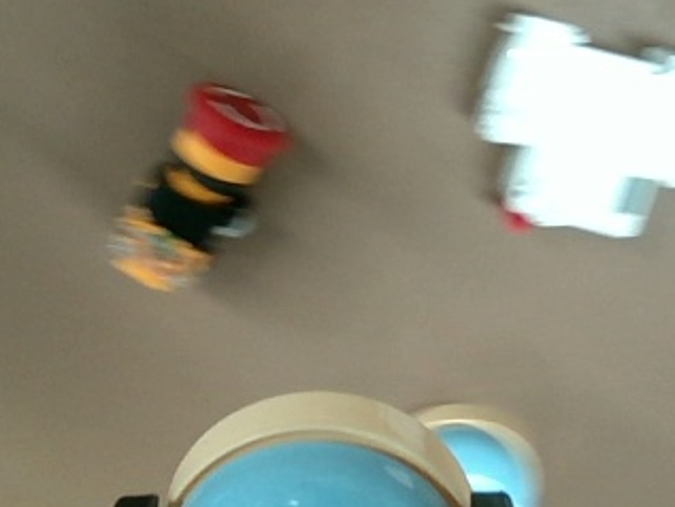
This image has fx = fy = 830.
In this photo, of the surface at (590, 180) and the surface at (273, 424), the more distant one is the surface at (590, 180).
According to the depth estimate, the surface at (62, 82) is 32.4 cm from the camera.
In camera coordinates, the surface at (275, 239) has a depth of 33.7 cm.
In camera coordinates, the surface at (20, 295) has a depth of 35.6 cm.
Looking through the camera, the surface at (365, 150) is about 32.2 cm away.
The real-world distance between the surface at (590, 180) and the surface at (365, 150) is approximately 8.8 cm.
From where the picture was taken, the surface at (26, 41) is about 32.0 cm away.
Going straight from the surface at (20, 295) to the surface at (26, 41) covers 10.7 cm.
